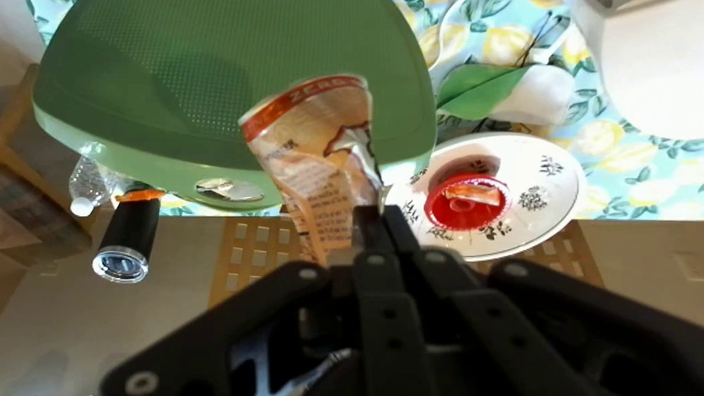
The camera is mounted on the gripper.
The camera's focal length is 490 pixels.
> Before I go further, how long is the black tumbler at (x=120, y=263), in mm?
149 millimetres.
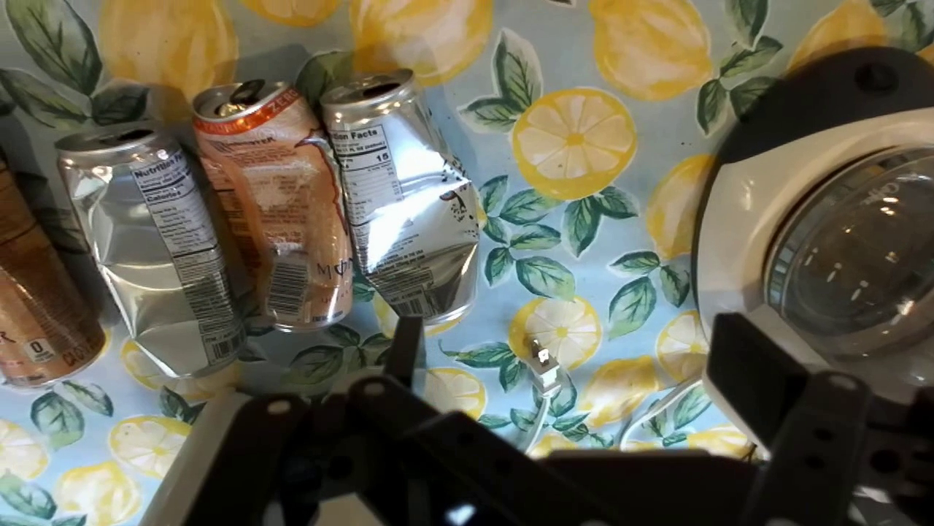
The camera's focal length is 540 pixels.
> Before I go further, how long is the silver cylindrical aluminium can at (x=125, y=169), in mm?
158 millimetres.
